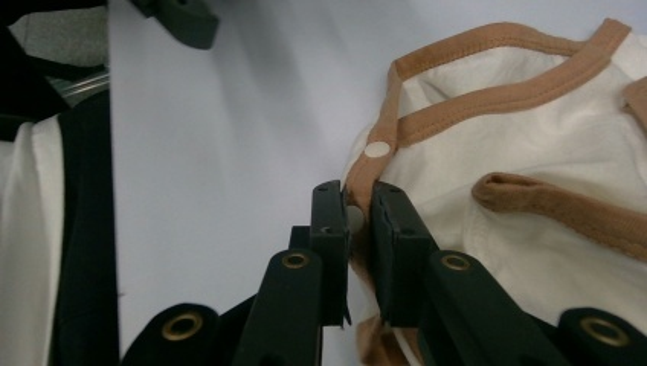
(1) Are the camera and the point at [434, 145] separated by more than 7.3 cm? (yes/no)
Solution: yes
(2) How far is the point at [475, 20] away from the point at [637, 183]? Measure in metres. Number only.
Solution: 0.116
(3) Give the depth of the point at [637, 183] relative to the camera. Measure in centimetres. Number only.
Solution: 10.8
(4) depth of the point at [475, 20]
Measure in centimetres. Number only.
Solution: 18.0
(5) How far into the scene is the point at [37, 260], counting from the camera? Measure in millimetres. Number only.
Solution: 213
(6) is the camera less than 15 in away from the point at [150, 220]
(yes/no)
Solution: yes
